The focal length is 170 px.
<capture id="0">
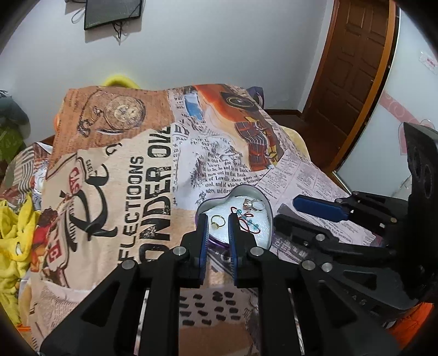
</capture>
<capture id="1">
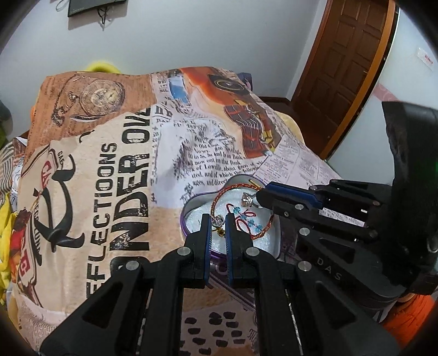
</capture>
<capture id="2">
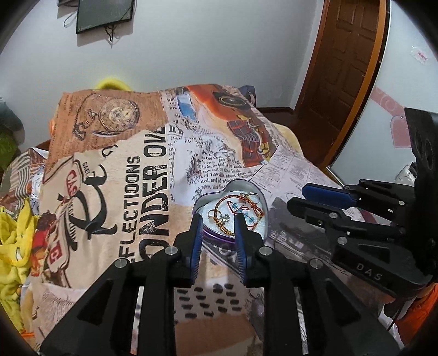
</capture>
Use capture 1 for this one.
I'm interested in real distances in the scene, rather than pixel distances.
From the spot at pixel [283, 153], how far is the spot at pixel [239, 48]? Approx. 138.1 cm
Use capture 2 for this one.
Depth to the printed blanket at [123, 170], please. Approx. 23.9 cm
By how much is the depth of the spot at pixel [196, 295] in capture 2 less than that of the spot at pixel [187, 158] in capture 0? 12.0 cm
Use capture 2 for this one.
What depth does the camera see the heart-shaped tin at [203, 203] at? Approx. 21.7 cm
